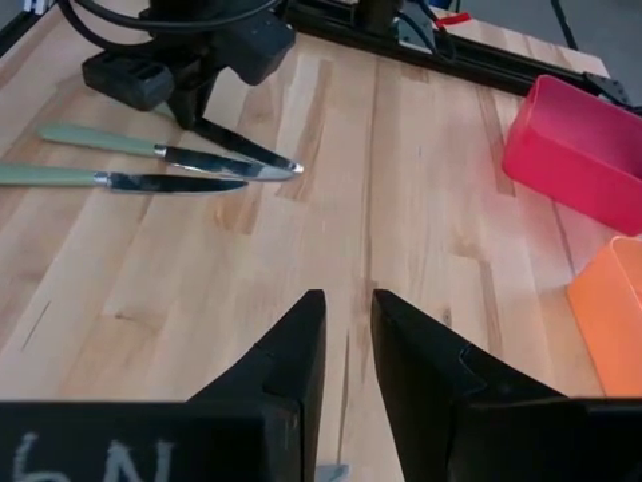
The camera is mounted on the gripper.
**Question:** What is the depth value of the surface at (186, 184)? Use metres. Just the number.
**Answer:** 0.376

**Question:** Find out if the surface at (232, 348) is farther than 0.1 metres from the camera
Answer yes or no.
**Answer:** Yes.

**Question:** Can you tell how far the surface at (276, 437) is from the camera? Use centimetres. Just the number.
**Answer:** 3.6

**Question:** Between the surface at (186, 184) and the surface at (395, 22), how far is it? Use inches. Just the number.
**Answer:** 14.5

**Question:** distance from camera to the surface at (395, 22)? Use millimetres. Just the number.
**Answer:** 564

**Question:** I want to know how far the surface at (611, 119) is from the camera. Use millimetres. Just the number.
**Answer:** 511

